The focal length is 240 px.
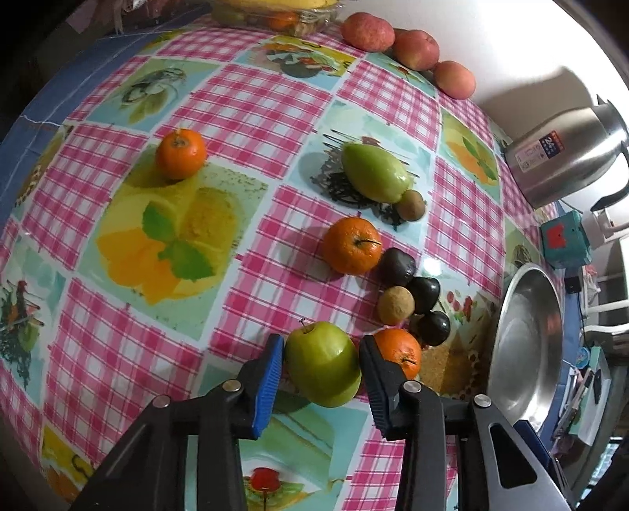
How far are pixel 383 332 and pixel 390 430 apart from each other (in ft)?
0.27

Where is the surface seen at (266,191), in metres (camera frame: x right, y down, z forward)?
(-0.037, -0.060, 0.158)

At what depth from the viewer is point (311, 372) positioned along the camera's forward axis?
10.8 centimetres

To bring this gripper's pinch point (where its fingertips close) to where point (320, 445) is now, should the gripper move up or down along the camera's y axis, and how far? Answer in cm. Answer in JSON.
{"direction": "down", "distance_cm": 8.0}

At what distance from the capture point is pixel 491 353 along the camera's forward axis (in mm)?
152

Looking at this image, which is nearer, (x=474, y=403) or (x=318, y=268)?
(x=474, y=403)

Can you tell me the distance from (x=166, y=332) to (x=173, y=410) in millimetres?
79

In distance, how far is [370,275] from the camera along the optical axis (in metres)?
0.17

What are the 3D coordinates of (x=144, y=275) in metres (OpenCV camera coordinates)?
(-0.112, -0.001, 0.126)

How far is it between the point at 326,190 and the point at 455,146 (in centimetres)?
19.6

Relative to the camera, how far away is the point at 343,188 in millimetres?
176

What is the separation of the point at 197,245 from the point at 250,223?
3.8cm

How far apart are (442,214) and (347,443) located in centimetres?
20.9

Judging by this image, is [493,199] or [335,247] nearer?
[335,247]

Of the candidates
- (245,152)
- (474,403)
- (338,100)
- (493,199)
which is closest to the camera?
(474,403)

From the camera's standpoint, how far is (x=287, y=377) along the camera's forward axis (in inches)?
5.54

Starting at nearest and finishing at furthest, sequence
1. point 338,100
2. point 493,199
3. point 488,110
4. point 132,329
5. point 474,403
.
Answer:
point 474,403, point 132,329, point 338,100, point 493,199, point 488,110

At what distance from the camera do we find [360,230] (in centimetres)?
14.0

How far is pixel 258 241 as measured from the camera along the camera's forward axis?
0.15 metres

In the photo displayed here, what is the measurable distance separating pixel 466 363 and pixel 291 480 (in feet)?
0.58

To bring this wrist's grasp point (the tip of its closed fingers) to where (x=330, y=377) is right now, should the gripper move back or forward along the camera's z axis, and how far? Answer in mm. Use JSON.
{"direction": "back", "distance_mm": 23}

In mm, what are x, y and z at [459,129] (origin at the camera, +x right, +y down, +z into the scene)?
(193, -203, 244)

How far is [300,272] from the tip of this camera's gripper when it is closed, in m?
0.05

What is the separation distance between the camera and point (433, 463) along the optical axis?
0.134 feet

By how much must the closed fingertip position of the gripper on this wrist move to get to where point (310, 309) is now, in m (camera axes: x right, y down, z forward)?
(-0.005, -0.014, 0.023)

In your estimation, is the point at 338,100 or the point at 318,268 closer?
the point at 318,268

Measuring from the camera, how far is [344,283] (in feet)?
0.53
